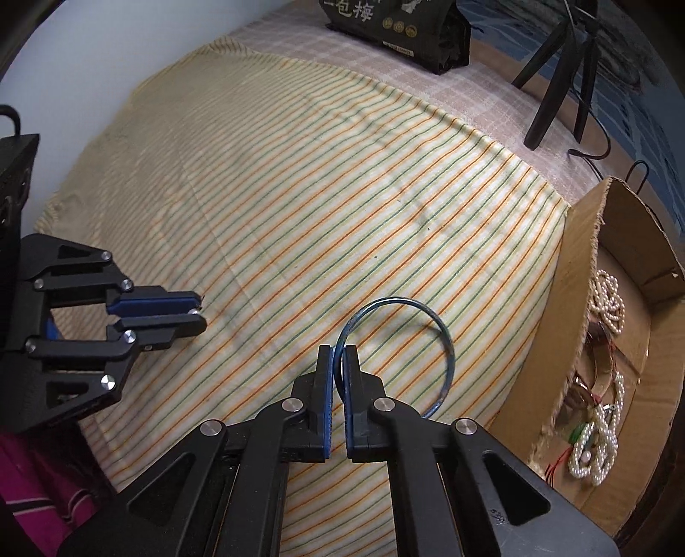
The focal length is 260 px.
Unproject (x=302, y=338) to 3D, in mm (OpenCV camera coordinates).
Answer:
(-20, 31, 149)

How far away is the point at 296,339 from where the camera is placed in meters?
0.149

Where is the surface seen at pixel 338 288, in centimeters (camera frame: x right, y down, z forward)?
(0.1, 0.2, 15.5)

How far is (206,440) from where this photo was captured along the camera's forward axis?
0.191ft

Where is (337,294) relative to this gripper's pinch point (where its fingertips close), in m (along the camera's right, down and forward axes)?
(-0.001, -0.031, 0.025)

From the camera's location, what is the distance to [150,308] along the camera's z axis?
121mm

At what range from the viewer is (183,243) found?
177 millimetres

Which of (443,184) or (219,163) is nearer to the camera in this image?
(443,184)

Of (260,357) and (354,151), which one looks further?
(354,151)

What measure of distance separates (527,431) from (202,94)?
0.416 meters

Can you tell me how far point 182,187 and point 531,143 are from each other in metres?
0.331

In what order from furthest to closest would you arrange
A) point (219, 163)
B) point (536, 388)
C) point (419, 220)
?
point (219, 163) → point (419, 220) → point (536, 388)

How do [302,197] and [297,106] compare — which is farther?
[297,106]

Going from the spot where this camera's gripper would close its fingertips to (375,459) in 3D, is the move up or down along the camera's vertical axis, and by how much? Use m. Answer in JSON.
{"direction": "down", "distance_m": 0.017}

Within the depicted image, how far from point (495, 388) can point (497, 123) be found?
23.0 cm

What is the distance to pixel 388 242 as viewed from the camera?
0.522ft

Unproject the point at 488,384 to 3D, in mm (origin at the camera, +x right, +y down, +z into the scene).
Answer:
(89, 59, 129)

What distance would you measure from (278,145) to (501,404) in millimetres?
245

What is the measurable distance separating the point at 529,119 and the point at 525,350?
242 mm

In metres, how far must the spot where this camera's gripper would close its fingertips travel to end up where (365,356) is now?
0.021

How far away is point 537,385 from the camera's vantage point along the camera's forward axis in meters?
0.095

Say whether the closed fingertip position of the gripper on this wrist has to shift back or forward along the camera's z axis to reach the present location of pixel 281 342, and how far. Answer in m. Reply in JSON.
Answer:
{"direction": "forward", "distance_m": 0.021}

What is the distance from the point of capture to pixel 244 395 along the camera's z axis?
0.144 m

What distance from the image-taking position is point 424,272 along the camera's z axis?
15.2cm

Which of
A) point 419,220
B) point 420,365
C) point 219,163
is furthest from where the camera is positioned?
point 219,163

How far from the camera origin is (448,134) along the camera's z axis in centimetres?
17.7

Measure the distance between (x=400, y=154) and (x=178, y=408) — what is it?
24.5 centimetres
